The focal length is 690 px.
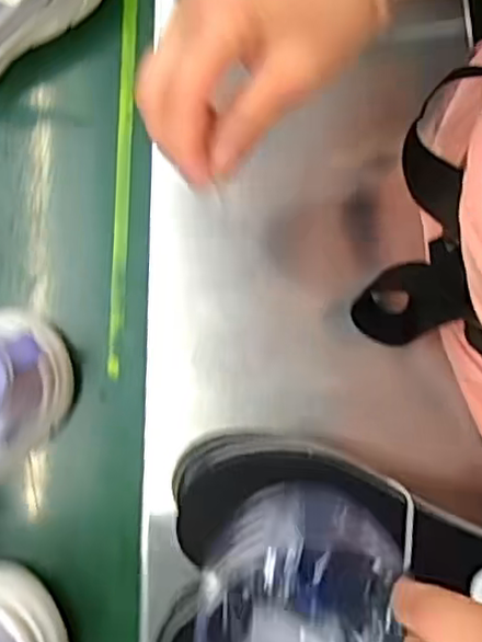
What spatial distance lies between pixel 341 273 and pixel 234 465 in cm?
23.5

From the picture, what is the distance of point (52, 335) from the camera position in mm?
466

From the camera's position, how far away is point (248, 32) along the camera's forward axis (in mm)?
232

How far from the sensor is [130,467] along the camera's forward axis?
1.660ft

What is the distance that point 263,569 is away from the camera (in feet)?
1.31

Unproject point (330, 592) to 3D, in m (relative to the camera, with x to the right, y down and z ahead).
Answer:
(0.044, 0.131, 0.403)

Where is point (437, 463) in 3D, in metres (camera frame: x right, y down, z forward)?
(0.154, 0.105, 0.608)

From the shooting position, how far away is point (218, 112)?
247mm

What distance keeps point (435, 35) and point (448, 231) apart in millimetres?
244

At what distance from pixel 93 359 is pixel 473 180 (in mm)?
354

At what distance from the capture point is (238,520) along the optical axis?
0.41 m

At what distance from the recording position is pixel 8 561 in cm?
46.8

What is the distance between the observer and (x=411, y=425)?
0.62 meters

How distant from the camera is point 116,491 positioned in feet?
1.65

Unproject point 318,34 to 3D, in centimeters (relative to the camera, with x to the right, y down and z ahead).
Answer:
(2.9, -10.6, 24.4)

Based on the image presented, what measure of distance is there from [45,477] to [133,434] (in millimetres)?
63

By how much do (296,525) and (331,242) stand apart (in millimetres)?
269
